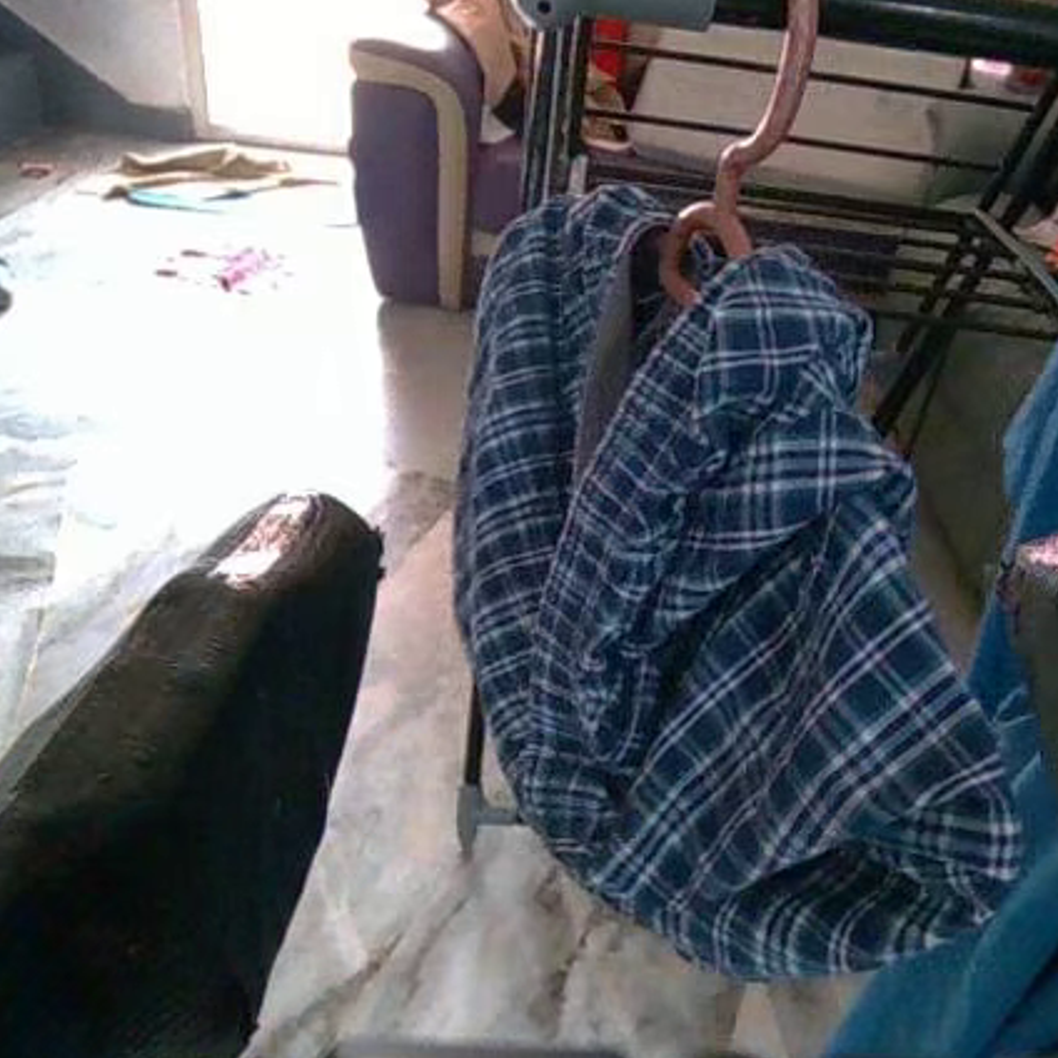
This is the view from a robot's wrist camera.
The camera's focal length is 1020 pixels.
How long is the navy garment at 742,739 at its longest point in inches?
12.4 in
